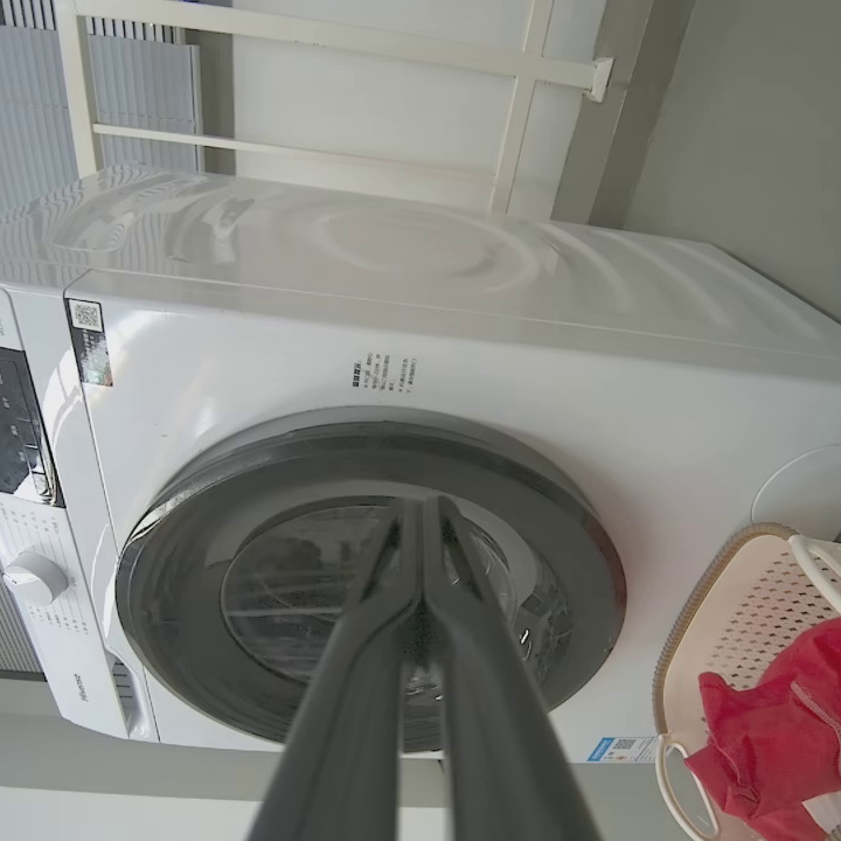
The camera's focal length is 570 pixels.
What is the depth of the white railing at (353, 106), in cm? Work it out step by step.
True span ≈ 75.8 cm
Opposite edges: (69, 106), (529, 106)
Apparent span = 529 - 69 = 460 px
Distance from the camera = focal length · true span / apparent span = 570 · 75.8 / 460 = 93.9 cm
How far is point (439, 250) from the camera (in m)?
0.564
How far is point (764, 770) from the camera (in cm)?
39.0
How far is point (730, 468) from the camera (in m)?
0.462
